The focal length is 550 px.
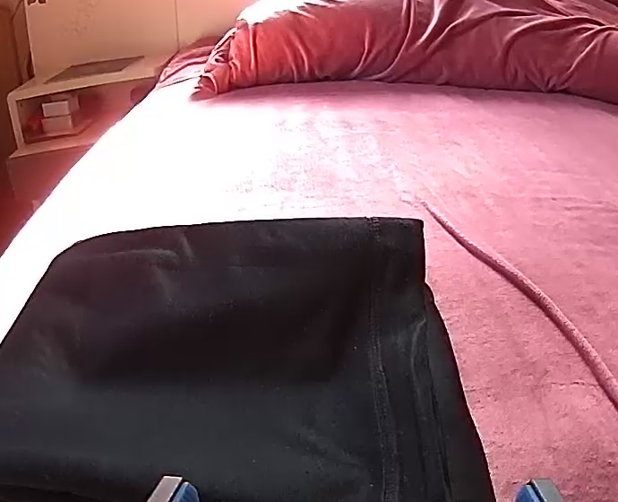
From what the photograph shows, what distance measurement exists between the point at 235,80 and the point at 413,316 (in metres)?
0.926

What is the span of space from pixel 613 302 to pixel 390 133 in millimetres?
481

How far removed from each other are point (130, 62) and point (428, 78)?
1.137 metres

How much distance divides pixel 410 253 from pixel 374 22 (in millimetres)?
884

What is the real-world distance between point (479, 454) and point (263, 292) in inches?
6.29

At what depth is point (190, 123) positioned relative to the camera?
953mm

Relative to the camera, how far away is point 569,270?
0.478m

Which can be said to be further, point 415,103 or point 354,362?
point 415,103

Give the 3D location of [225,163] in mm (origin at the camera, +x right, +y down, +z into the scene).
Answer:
(-116, -122, 755)

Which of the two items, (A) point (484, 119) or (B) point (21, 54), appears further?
(B) point (21, 54)

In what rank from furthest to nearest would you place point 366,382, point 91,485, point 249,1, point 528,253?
point 249,1
point 528,253
point 366,382
point 91,485

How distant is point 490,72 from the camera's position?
1.088m

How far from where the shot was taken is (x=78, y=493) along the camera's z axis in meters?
0.223

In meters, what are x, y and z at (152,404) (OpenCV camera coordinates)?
(-0.086, 0.080, 0.282)

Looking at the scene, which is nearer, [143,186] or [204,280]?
[204,280]

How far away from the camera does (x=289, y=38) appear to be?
110.0 cm

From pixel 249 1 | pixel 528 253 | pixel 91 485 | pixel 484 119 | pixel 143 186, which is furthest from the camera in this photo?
pixel 249 1

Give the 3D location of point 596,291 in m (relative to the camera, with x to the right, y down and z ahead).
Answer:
(0.256, 0.030, 0.448)

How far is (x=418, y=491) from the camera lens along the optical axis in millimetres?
229

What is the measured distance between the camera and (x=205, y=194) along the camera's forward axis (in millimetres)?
664

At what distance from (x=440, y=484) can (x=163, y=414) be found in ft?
0.476

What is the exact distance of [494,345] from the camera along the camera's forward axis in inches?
15.36

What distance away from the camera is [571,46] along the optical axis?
3.485 feet
